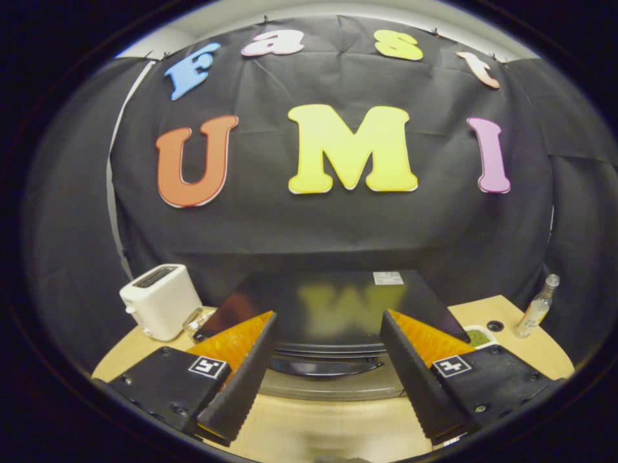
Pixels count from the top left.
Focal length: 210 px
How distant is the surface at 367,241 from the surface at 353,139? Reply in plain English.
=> About 33.1 cm.
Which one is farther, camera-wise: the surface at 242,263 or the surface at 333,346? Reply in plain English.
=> The surface at 242,263 is the farther one.
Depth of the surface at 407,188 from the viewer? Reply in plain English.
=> Around 51.9 cm.
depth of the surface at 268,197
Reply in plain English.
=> 55.1 cm.
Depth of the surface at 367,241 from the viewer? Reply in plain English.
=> About 54.2 cm.
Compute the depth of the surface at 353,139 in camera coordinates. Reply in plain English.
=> The surface at 353,139 sits about 51.5 cm away.
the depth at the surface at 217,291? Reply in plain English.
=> About 59.2 cm.
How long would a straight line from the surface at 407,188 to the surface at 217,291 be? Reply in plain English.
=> They're about 67.2 cm apart.
